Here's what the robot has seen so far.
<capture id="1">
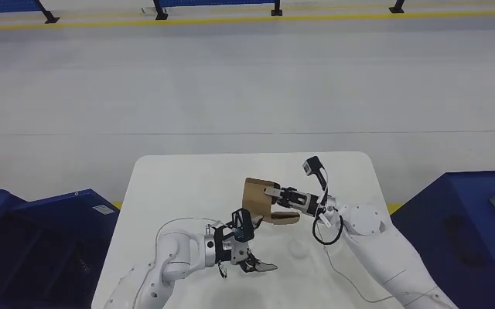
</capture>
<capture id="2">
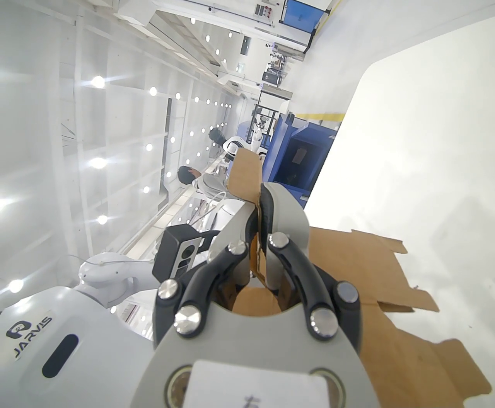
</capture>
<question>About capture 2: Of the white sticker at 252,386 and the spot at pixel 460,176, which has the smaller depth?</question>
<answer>white sticker at 252,386</answer>
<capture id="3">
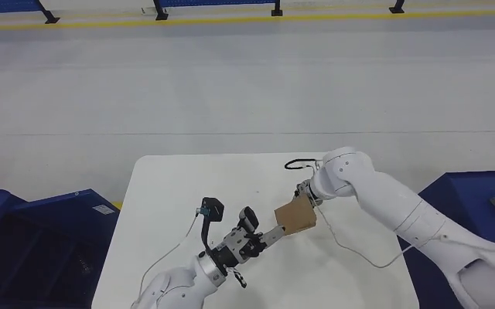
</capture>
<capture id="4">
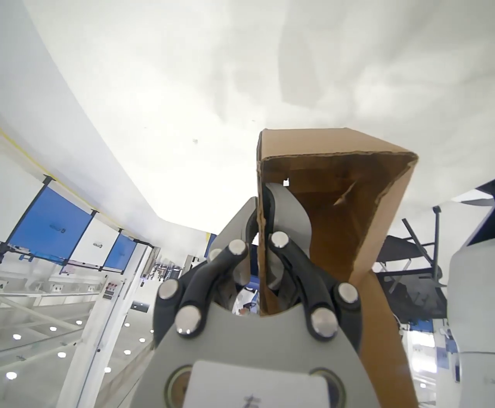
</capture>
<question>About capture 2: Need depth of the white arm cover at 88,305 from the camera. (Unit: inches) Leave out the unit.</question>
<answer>12.9</answer>
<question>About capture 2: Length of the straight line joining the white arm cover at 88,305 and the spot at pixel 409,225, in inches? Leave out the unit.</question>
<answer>23.1</answer>
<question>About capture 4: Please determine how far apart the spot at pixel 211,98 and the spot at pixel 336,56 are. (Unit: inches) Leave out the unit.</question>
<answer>5.0</answer>
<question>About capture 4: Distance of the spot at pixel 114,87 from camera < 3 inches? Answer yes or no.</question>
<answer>no</answer>
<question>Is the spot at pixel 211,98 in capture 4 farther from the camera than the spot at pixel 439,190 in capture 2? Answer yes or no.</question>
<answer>no</answer>
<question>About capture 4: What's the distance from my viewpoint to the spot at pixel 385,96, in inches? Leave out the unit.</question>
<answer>6.6</answer>
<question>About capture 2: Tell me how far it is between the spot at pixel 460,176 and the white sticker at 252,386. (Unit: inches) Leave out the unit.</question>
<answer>13.3</answer>
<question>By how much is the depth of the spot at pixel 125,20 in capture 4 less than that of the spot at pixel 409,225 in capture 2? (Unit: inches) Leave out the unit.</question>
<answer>5.3</answer>
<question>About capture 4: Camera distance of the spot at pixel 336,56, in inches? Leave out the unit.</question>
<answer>5.9</answer>
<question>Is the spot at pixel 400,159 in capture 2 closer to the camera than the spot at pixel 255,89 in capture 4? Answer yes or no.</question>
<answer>no</answer>
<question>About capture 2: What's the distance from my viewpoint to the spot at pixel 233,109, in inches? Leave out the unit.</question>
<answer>276.4</answer>
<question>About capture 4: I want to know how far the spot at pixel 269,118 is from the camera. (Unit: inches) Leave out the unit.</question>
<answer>8.5</answer>
